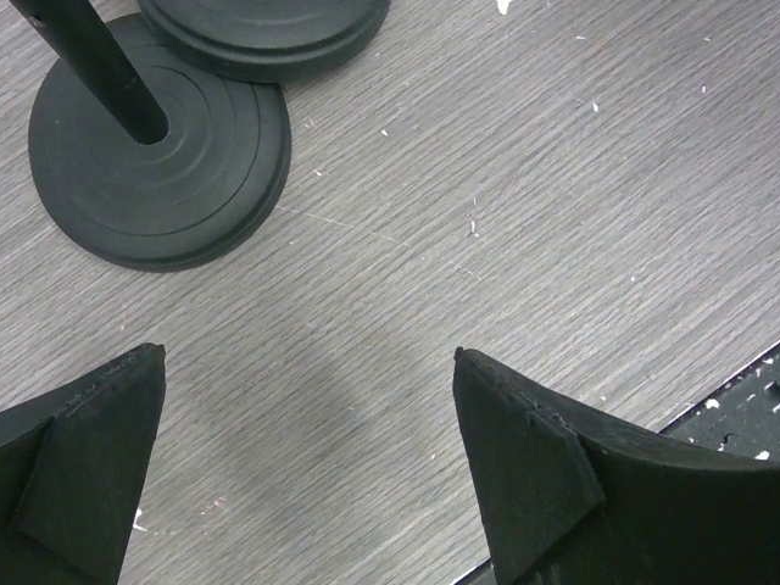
Prompt: Which way must you shift to be aligned with the stand at [261, 42]: left or right?
Response: Left

